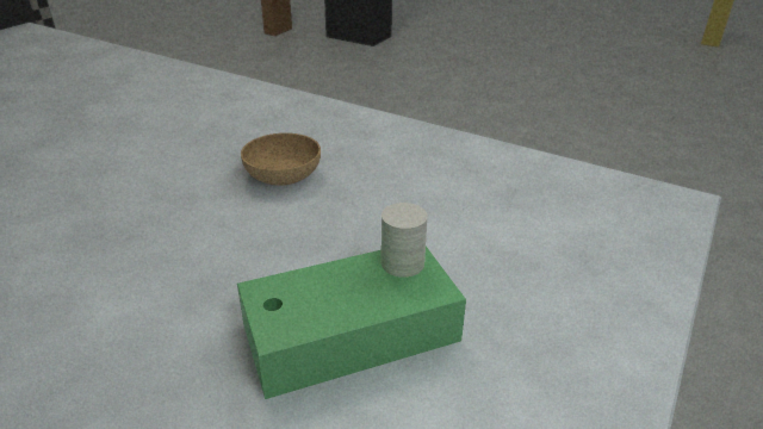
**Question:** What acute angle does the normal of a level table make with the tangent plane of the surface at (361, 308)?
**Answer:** 90 degrees.

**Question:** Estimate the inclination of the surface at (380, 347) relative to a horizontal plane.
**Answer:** 90 degrees.

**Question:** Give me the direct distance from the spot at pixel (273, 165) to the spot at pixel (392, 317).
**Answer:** 11.7 inches.

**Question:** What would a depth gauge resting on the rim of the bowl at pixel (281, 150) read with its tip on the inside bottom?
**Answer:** 1.0 inches.

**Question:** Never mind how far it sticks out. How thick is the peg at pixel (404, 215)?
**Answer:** 1.3 inches.

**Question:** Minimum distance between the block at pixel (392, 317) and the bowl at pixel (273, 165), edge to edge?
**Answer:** 6.5 inches.

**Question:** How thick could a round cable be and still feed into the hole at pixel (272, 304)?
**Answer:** 0.5 inches.

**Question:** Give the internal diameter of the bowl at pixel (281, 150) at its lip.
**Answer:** 3.0 inches.

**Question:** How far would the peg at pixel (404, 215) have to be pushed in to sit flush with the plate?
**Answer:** 1.7 inches.

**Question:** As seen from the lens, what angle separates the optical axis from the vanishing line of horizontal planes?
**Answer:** 34 degrees.

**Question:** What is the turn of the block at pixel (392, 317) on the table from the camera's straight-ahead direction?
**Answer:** 68 degrees.

